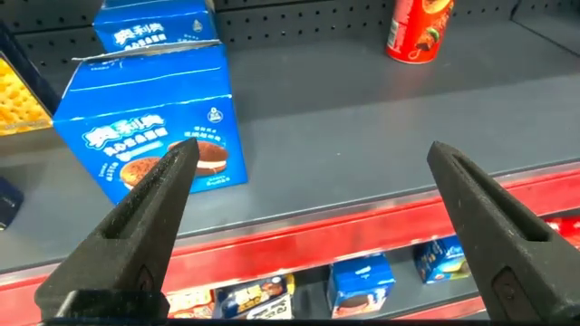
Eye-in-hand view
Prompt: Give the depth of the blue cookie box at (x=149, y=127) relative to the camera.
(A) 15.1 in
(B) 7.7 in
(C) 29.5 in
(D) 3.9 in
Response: (B) 7.7 in

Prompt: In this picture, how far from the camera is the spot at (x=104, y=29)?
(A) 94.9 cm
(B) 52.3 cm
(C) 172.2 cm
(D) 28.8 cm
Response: (D) 28.8 cm

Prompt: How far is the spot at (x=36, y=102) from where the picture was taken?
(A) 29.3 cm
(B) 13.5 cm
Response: (A) 29.3 cm

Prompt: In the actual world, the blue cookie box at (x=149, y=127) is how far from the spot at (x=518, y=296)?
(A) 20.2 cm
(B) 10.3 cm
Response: (A) 20.2 cm

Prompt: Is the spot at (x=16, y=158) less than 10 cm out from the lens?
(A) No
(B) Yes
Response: (A) No

